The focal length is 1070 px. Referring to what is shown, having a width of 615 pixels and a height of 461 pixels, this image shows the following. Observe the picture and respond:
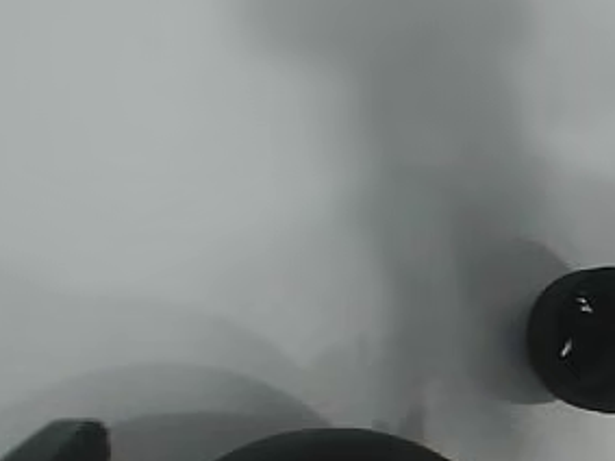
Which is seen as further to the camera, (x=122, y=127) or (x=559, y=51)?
(x=559, y=51)

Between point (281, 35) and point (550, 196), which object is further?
point (550, 196)

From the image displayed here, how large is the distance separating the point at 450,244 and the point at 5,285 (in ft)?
0.501

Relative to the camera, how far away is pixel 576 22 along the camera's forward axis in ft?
1.377

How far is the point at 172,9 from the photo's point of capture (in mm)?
354

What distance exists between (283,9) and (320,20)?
0.046 feet

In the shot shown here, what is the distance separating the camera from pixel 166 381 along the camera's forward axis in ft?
1.118

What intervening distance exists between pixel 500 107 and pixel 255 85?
9.8cm

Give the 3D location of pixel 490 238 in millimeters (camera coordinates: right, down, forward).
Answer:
(68, 3, 393)

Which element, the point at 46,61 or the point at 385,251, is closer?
the point at 46,61

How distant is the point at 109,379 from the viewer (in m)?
0.335

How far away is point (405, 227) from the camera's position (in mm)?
379

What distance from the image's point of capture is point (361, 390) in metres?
0.366

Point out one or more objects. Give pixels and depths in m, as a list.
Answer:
- teacup [598,340]: 0.381 m

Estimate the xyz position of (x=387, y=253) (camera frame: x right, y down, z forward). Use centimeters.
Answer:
(2.8, 0.8, 37.5)

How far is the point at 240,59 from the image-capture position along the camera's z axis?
36.1 centimetres

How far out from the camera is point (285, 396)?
1.165ft

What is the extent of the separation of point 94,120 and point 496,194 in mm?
148
